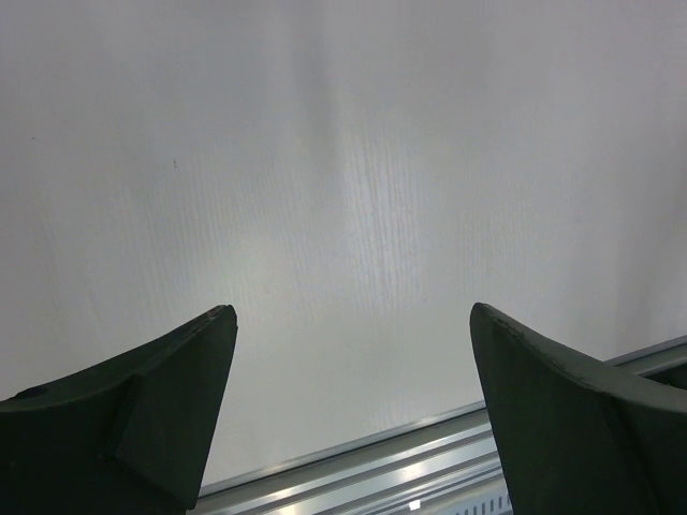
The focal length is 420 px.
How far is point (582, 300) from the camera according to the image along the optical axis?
1.446 ft

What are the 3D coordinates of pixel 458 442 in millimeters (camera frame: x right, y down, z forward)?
(116, 194, 439)

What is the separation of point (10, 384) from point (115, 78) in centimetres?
23.0

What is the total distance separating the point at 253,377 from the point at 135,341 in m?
0.097

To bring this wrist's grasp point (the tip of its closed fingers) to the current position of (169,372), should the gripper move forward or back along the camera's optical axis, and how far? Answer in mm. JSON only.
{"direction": "back", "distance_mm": 53}

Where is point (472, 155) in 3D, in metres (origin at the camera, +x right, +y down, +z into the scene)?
(0.107, -0.089, 0.362)

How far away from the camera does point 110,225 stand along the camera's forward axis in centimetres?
29.4

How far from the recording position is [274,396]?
0.362 meters

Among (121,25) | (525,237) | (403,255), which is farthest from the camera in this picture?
(525,237)

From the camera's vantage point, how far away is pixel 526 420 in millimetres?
100

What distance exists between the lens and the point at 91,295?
0.301m

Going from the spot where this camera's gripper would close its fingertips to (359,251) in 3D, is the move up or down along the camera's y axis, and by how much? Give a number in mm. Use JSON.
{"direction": "up", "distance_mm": 25}

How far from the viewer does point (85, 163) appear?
0.919 feet

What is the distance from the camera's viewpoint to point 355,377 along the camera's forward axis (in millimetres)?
381

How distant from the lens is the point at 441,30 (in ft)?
1.078

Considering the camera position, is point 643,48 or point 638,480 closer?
point 638,480

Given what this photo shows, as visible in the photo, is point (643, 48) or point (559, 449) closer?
point (559, 449)

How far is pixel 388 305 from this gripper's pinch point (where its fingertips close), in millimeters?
226

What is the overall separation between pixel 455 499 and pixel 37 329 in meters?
0.431

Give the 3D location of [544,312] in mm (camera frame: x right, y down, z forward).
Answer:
(201, 56, 429)

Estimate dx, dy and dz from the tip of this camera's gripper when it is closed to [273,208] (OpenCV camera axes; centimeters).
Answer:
(-5.9, -5.7, 17.4)

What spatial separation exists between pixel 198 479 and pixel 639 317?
51.9 centimetres

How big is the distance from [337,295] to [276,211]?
0.288 ft

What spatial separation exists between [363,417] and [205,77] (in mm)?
317

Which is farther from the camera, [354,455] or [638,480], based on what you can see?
[354,455]

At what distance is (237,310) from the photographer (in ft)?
1.098

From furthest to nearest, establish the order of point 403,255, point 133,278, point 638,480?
point 403,255 → point 133,278 → point 638,480
